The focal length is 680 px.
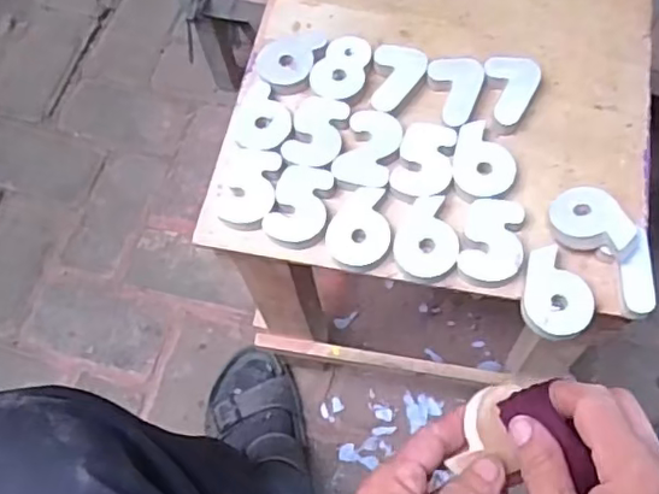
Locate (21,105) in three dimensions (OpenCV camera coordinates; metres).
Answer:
(-0.476, -0.219, 1.062)

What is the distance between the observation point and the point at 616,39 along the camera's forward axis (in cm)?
55.5

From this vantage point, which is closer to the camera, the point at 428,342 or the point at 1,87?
the point at 428,342

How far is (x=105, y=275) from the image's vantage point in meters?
0.93

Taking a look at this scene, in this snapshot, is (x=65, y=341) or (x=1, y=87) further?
(x=1, y=87)

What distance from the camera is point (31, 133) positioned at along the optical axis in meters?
1.04

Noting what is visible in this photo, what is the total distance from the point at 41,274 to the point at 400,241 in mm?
641

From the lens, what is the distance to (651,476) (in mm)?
312

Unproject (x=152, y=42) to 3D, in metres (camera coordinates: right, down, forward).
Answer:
(-0.284, -0.328, 1.098)

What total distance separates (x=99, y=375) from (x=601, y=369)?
2.039 ft

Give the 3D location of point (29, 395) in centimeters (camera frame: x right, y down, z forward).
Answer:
(-14.8, 7.4, 34.0)

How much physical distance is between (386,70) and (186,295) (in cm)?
47.2

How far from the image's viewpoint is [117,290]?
912mm

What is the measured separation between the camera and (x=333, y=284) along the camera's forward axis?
862mm

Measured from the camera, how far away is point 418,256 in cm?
47.9

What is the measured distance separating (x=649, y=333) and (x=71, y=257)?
765mm

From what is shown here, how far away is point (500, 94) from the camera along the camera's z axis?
1.736 feet

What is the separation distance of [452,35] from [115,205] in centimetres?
58.1

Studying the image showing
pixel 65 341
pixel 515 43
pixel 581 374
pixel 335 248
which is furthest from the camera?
pixel 65 341

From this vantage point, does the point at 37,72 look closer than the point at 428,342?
No

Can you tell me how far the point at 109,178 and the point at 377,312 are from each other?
17.44 inches

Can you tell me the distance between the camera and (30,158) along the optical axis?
1024 mm

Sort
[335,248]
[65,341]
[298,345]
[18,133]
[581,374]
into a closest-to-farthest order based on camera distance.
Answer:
[335,248], [298,345], [581,374], [65,341], [18,133]
